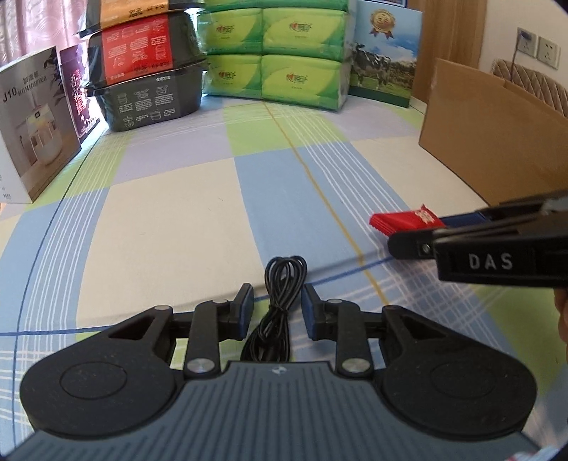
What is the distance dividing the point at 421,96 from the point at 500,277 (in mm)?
759

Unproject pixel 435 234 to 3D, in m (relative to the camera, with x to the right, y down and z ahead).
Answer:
(0.082, 0.004, 0.122)

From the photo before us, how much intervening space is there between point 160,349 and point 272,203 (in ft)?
0.554

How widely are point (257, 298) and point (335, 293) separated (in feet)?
0.164

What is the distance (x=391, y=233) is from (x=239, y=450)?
16.6 cm

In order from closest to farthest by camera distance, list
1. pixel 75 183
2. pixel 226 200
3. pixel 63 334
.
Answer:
pixel 63 334
pixel 226 200
pixel 75 183

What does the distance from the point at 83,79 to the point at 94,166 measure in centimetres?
15.7

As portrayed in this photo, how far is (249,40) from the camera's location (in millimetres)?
348

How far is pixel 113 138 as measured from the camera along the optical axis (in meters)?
0.339

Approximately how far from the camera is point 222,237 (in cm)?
19.9

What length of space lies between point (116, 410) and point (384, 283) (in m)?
0.171

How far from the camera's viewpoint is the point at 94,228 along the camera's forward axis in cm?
20.2

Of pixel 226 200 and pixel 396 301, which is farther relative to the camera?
pixel 226 200

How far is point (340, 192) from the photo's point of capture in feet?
0.782

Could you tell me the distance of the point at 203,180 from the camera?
0.251 metres

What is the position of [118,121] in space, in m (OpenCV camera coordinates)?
(-0.250, -0.163, 0.335)

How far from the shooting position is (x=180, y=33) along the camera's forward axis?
0.286 meters

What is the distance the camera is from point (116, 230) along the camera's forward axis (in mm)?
202

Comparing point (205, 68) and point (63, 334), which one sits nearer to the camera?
point (63, 334)

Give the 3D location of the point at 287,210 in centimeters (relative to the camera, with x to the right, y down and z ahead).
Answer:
(0.7, -1.2, 22.1)

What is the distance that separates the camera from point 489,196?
0.739 ft

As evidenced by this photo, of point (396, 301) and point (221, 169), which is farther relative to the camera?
point (221, 169)

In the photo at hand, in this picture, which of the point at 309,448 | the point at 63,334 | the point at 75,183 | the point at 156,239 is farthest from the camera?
the point at 75,183
